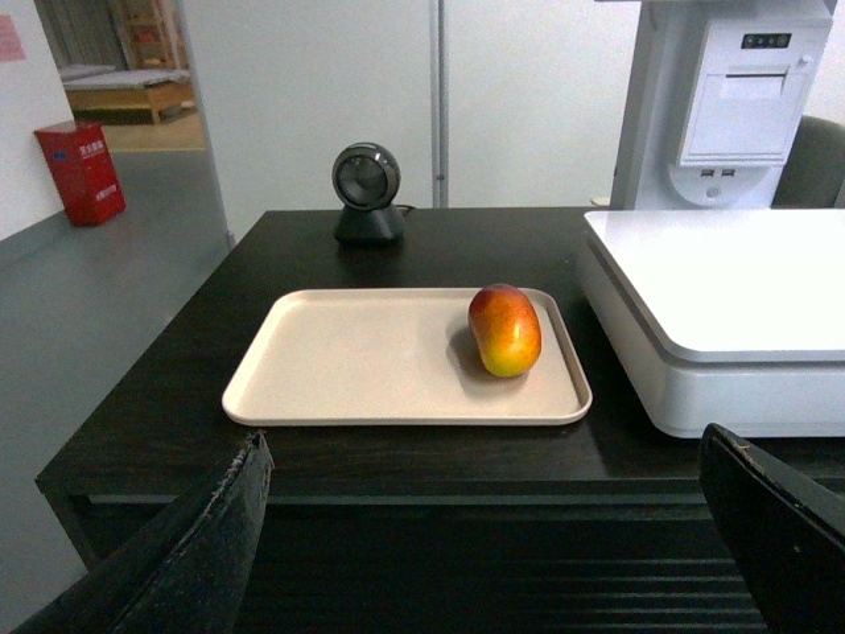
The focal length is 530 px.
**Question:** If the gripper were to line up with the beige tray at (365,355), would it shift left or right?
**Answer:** Looks like left.

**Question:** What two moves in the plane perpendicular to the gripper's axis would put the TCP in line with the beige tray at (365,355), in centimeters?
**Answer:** Go 7 centimeters left and 21 centimeters down.

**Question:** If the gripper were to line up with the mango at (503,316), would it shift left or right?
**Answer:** Looks like right.

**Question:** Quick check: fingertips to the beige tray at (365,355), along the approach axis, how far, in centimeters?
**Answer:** It's 34 centimeters.

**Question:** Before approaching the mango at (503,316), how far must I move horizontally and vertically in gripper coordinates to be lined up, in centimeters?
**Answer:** Shift 5 centimeters right and 15 centimeters down.

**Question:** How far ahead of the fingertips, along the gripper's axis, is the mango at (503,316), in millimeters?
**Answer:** It's 320 millimeters.

